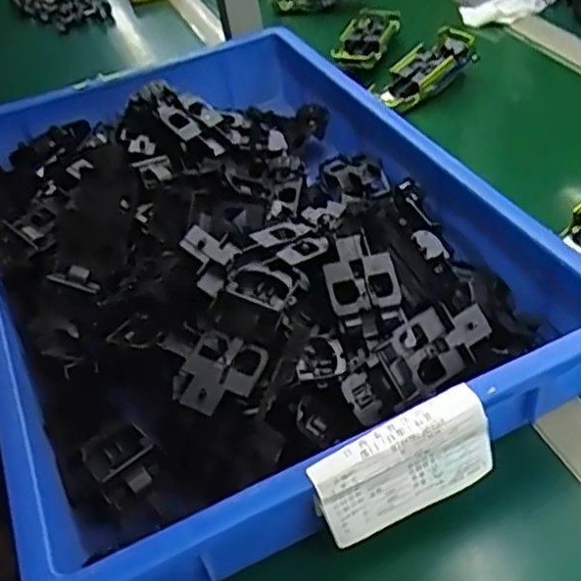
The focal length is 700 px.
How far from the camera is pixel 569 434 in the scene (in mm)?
434

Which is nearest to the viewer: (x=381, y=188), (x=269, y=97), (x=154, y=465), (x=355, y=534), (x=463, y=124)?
(x=355, y=534)

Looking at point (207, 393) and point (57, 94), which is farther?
point (57, 94)

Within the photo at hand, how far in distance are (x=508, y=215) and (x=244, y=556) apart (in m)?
0.287

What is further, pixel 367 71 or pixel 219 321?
pixel 367 71

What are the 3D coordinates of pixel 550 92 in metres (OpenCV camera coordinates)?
(0.398, -0.303, 1.076)

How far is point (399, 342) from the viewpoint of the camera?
0.425 meters

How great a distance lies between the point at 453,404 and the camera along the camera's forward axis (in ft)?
1.214

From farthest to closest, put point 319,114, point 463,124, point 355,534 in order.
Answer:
1. point 463,124
2. point 319,114
3. point 355,534

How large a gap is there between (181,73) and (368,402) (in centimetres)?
48.2

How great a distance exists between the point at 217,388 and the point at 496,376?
15.9cm

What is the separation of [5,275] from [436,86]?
512 mm

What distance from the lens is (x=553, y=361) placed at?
385 millimetres

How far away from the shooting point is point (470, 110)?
1057 mm

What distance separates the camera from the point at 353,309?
44.0 cm

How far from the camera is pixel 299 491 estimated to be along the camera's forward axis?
0.349 m

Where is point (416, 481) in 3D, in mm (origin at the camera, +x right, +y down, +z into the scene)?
(70, 105, 379)

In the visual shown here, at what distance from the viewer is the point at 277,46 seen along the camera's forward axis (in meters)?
0.807

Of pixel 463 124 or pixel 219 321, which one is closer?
pixel 219 321

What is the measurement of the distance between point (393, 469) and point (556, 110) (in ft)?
2.953

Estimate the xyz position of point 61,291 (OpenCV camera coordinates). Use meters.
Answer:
(-0.166, 0.001, 0.528)

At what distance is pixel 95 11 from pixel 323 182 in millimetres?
727

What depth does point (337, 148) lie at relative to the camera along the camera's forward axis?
71.1 centimetres
